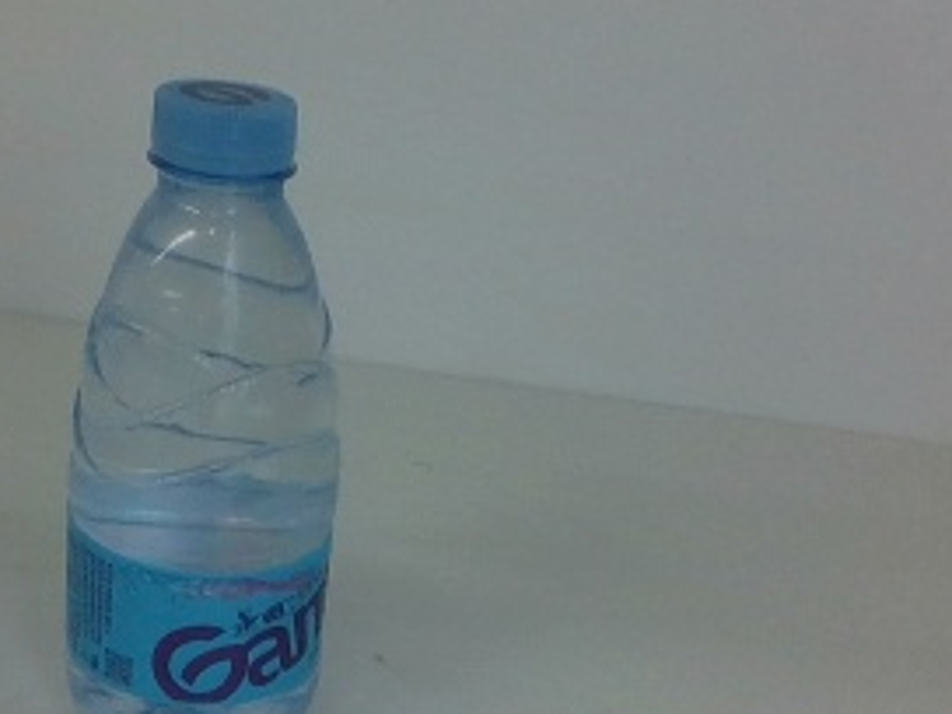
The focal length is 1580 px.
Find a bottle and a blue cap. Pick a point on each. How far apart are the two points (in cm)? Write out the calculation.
Bottle: at (204, 449), depth ≈ 36.5 cm
Blue cap: at (222, 131), depth ≈ 34.6 cm
Difference across the image ≈ 6.9 cm
Depth difference = 36.5 - 34.6 = 1.9 cm
Total distance = √(difference across the image² + depth difference²) = √(6.9² + 1.9²) = 7.2 cm
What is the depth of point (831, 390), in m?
0.66
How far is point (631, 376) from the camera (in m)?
0.66
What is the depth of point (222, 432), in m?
0.36
